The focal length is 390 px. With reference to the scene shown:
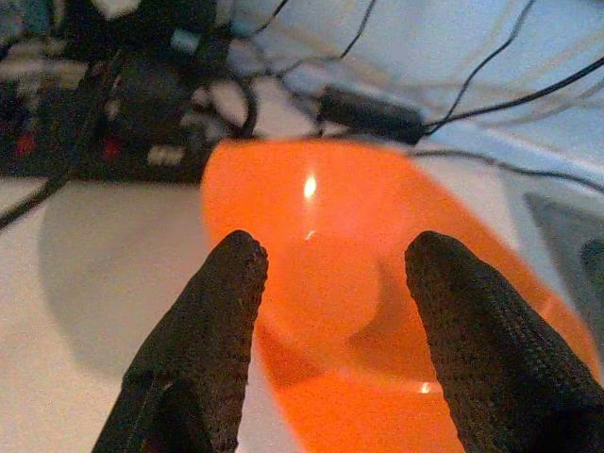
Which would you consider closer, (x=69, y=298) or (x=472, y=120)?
(x=69, y=298)

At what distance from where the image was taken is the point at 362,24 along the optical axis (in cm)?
46.6

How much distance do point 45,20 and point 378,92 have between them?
411mm

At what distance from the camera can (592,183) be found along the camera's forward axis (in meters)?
0.500

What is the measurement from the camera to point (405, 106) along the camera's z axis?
1.611 feet

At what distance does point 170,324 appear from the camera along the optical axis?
0.068 metres

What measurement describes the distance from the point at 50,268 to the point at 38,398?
79 millimetres

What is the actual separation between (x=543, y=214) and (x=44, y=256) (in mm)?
488

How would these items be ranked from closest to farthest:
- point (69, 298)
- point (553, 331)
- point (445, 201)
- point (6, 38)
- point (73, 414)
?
point (553, 331), point (73, 414), point (69, 298), point (445, 201), point (6, 38)

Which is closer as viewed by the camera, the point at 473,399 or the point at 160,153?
the point at 473,399

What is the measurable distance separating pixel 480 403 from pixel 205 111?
1.232 ft

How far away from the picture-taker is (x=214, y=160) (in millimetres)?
212

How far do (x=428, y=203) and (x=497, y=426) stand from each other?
0.748 feet

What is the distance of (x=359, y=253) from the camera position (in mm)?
287

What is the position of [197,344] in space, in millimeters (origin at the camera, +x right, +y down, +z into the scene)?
(-18, 19, 63)

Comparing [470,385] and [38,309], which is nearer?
[470,385]

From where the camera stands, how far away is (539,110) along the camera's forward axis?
0.470m

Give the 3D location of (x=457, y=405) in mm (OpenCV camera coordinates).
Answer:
(31, 35, 76)

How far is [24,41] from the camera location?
40.1 cm

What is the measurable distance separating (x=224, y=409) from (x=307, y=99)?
0.469 metres

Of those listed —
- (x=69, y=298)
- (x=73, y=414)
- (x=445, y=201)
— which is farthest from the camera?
(x=445, y=201)

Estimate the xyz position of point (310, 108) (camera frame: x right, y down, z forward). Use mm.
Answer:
(7, -155, 483)

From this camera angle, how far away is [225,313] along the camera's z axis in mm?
71
